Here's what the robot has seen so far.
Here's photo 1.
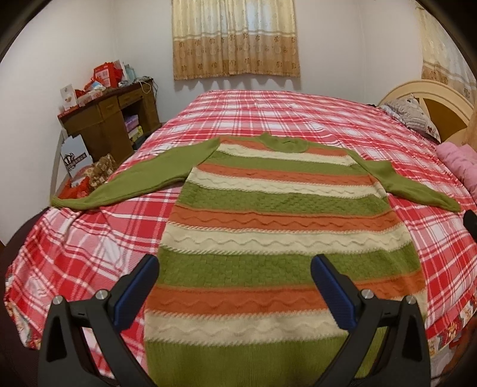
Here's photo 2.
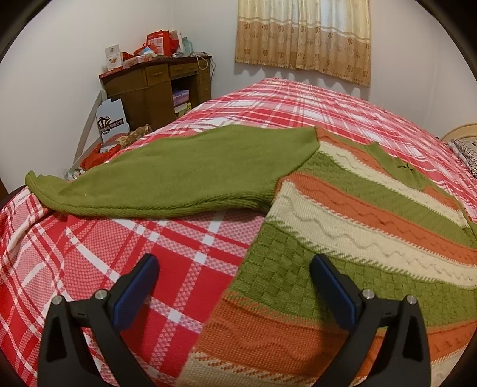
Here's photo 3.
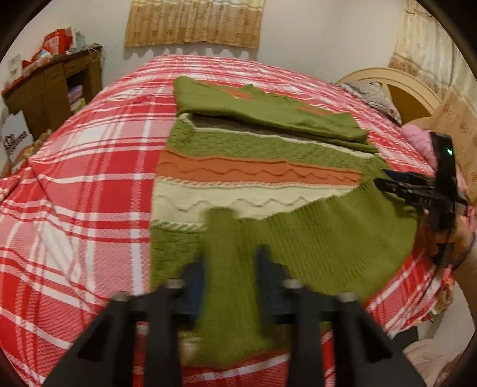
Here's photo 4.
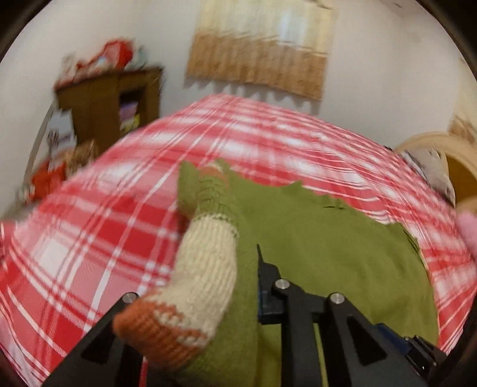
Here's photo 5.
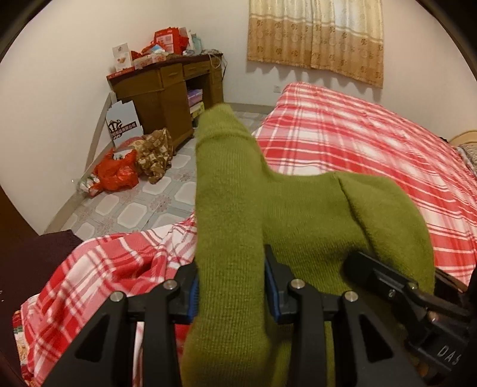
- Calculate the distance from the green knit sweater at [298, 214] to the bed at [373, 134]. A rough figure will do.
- 53 cm
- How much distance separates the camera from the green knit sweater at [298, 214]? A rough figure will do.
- 13 cm
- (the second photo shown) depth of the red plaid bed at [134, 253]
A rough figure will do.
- 11 cm
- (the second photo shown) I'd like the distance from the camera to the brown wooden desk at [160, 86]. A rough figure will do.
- 118 cm
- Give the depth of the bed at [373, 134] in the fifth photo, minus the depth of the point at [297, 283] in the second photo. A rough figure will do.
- 32 cm
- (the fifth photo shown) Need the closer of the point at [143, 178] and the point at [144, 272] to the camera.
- the point at [144, 272]
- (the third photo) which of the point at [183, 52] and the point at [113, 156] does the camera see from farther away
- the point at [183, 52]
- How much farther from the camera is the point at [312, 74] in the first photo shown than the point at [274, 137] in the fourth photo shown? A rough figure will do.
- 116 cm
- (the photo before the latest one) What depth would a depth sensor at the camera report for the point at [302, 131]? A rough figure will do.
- 64 cm
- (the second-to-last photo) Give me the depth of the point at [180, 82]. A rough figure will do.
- 172 cm
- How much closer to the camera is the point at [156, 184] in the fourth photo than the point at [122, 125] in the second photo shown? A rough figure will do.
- 104 cm
